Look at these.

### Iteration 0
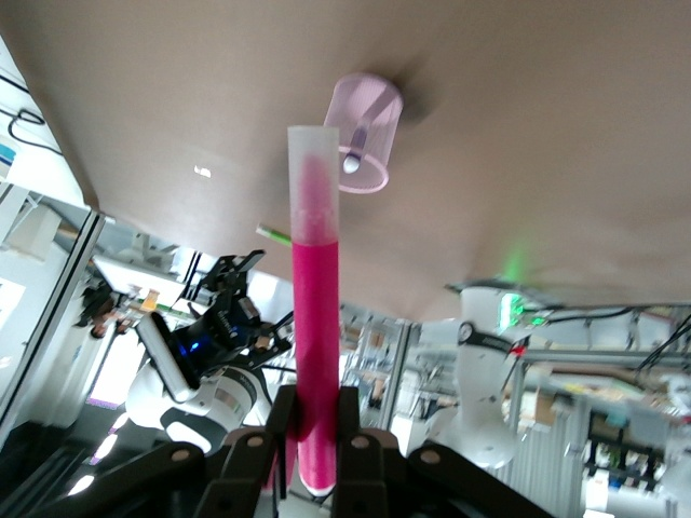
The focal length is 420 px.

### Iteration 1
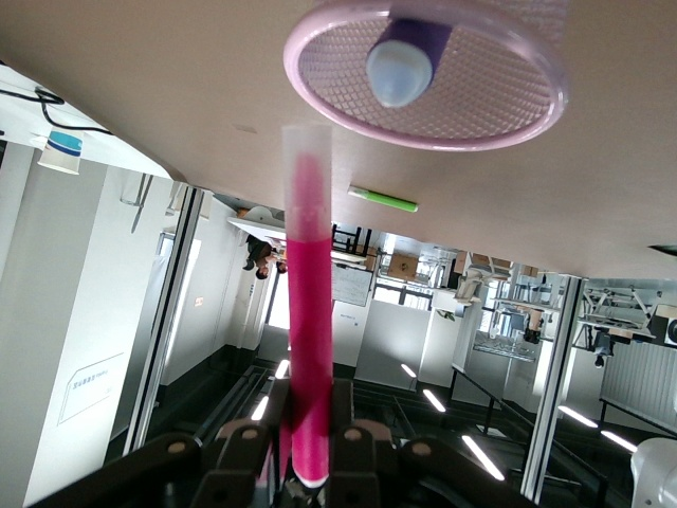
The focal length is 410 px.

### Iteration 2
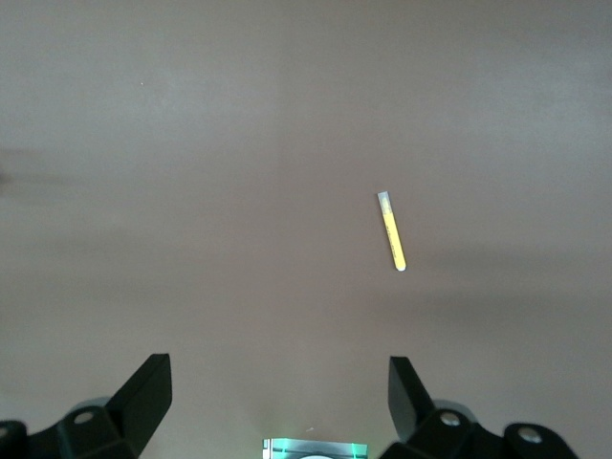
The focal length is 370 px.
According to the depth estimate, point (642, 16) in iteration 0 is 30.7 cm from the camera.
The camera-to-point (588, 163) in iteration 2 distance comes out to 55.9 cm.
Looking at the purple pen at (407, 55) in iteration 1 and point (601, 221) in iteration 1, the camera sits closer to the purple pen at (407, 55) in iteration 1.
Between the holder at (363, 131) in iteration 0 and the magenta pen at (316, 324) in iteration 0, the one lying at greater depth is the holder.
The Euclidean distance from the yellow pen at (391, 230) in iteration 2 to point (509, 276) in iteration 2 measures 20.8 cm.
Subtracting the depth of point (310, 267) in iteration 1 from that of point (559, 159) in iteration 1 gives 25.1 cm.
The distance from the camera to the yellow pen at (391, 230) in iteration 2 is 59.2 cm.
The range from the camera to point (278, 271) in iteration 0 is 133.8 cm.
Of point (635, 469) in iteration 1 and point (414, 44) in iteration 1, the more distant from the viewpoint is point (635, 469) in iteration 1.
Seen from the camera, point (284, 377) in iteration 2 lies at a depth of 65.3 cm.
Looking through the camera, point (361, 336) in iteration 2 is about 63.1 cm away.
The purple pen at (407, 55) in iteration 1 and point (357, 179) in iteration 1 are 53.3 cm apart.
